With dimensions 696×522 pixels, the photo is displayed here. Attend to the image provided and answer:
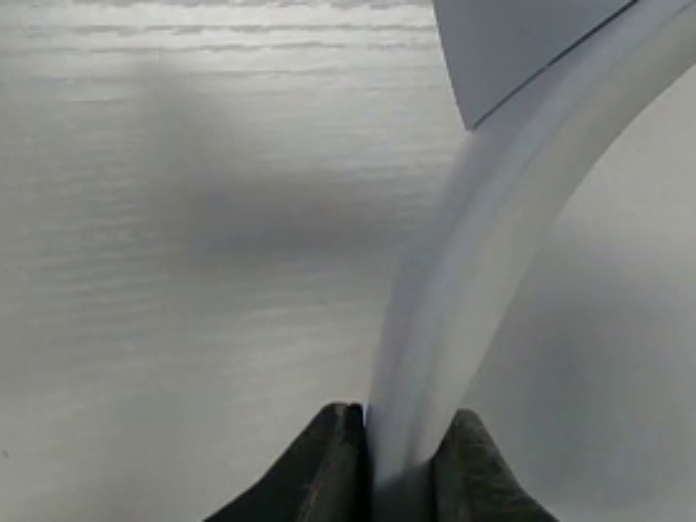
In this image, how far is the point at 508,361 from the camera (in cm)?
24.9

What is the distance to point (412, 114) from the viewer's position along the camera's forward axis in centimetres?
24.0

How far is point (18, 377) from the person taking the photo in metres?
0.208

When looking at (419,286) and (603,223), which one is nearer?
(419,286)

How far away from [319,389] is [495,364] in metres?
0.047

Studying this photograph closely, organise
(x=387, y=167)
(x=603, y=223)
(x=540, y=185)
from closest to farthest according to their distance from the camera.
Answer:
1. (x=540, y=185)
2. (x=387, y=167)
3. (x=603, y=223)

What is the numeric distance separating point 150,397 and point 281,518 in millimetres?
124

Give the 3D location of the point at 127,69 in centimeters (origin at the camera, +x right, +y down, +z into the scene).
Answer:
(-4.6, -4.0, 21.6)

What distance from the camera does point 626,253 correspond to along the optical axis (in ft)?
0.861

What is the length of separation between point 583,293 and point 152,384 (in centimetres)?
11.4

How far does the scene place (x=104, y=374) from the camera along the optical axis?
0.214 meters

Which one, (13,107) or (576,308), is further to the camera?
(576,308)

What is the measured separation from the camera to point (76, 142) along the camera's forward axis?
212 mm

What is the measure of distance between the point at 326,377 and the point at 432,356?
4.49 inches

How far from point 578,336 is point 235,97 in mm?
108

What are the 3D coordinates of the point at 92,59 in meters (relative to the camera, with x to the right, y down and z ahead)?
(-0.053, -0.042, 0.213)

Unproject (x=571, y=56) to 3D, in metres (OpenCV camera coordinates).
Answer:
(0.027, -0.024, 0.116)

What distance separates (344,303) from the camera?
0.233 metres

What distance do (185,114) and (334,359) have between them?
0.211ft

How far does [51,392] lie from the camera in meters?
0.210

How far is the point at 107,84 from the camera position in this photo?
0.703 ft

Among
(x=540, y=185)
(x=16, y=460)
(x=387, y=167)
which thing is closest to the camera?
(x=540, y=185)

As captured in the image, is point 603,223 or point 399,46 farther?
point 603,223
